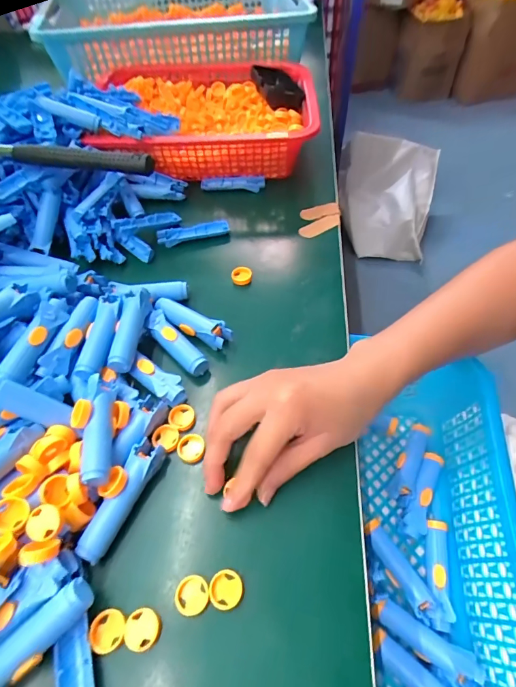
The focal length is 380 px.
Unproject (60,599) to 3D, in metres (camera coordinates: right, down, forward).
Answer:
(-0.106, 0.138, 0.205)

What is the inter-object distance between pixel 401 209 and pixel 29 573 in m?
1.682

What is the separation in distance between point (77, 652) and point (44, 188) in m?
0.381

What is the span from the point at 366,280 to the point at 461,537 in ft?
4.265

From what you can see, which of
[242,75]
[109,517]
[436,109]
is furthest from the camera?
[436,109]

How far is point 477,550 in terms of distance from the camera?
302 mm

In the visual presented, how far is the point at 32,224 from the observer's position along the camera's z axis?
1.300ft

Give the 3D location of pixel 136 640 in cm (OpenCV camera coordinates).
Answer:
(-6.8, 16.5, 21.3)

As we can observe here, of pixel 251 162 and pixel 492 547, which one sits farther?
pixel 251 162

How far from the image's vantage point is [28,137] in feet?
1.257

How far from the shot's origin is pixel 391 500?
1.193 ft

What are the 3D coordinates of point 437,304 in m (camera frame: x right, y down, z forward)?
(0.151, -0.033, 0.321)

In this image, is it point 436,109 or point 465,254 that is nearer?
point 465,254

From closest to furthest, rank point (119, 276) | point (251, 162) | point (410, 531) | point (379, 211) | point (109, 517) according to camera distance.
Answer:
point (109, 517), point (410, 531), point (119, 276), point (251, 162), point (379, 211)

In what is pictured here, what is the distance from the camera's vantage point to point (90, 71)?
20.48 inches

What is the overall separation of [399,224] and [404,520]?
1404mm

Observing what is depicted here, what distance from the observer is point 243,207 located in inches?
18.75

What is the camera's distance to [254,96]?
0.506 m

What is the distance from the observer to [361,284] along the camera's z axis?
1.537m

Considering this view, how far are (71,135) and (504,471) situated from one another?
522mm

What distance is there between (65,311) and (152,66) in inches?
16.30

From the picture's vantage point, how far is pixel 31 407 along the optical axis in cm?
26.0

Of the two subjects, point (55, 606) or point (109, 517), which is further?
point (109, 517)
